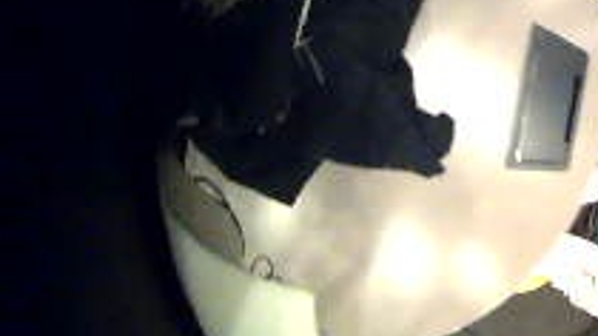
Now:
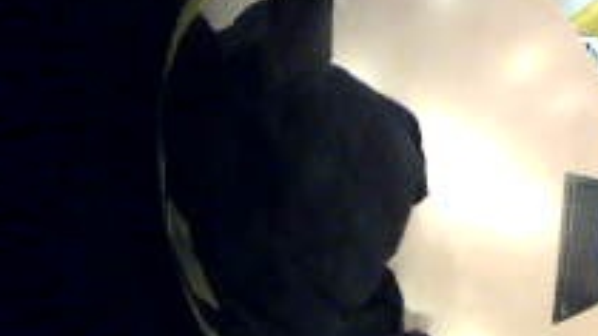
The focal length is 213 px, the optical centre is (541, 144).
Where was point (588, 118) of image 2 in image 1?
out of view
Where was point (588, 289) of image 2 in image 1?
[549, 148]
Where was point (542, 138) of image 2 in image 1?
out of view
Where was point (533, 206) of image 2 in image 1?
[495, 41]
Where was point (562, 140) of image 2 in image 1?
out of view
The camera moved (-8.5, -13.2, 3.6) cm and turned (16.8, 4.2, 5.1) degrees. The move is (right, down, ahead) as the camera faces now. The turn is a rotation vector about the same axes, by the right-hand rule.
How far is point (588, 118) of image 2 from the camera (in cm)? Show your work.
In image 1: out of view, so can't triangulate
Depth by eye ≈ 36.9 cm
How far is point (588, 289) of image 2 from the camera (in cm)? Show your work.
In image 1: (549, 148)
Lens distortion: too large to triangulate
Depth by eye ≈ 31.2 cm
